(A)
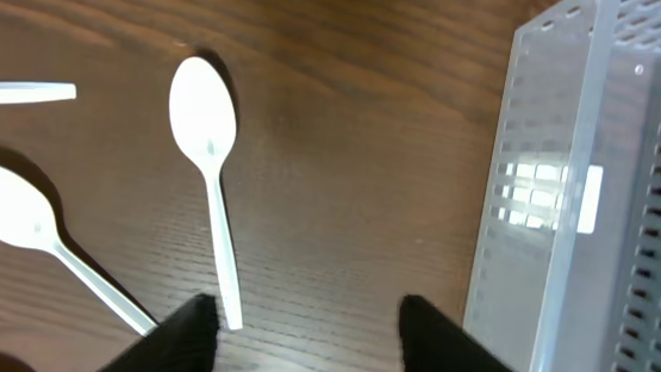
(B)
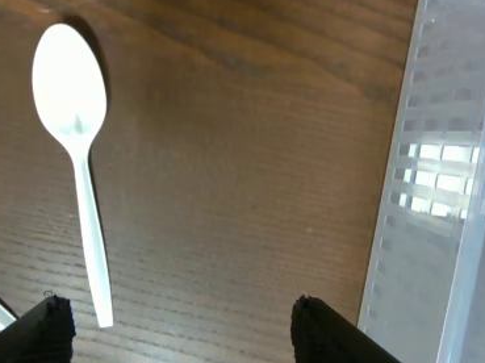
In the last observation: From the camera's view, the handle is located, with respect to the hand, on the left.
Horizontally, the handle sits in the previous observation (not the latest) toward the left.
